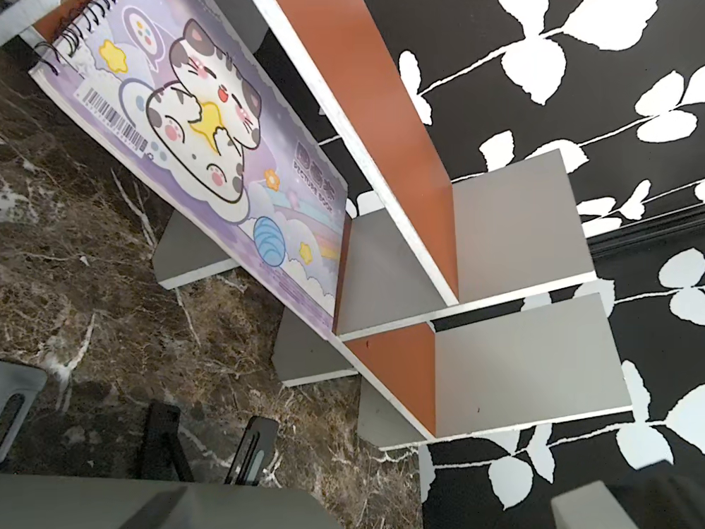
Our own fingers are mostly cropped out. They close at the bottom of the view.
Range to the cartoon-cat notebook @ (152, 73)? A rough figure will do. Spell it out. Thirty-two centimetres
sideways offset the cartoon-cat notebook @ (152, 73) vs gripper
A rough figure will do. Spell it out. Seventeen centimetres to the left
Does the hand have to go higher or lower in its camera image to point at the cartoon-cat notebook @ (152, 73)? Up
